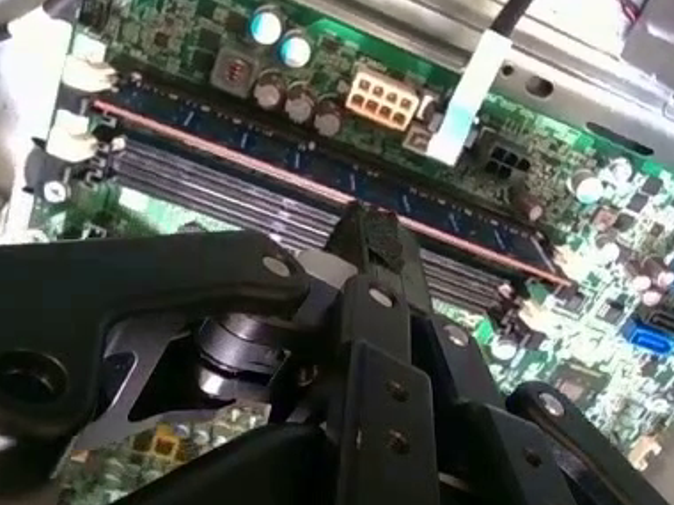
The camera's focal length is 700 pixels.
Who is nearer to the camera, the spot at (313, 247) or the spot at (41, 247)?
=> The spot at (41, 247).
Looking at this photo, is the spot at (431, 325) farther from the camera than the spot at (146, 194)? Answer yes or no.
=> No.
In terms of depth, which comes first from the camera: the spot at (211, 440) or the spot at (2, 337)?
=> The spot at (2, 337).
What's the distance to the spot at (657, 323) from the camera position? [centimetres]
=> Approximately 23.6 centimeters.
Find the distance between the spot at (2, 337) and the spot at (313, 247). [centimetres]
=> Approximately 15.5 centimeters.
